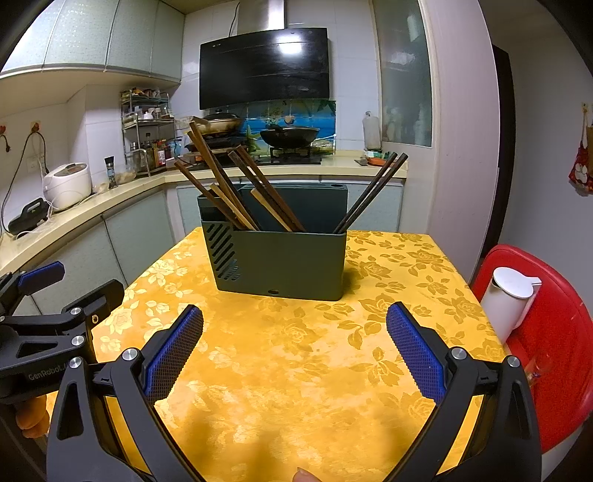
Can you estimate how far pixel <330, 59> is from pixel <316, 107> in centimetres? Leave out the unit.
38.0
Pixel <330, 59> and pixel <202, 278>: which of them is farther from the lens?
pixel <330, 59>
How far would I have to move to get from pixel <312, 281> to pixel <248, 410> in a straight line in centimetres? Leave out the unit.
20.1
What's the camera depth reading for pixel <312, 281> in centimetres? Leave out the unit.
33.2
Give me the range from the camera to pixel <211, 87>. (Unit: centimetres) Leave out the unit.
116.0
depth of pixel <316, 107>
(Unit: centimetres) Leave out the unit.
129.7
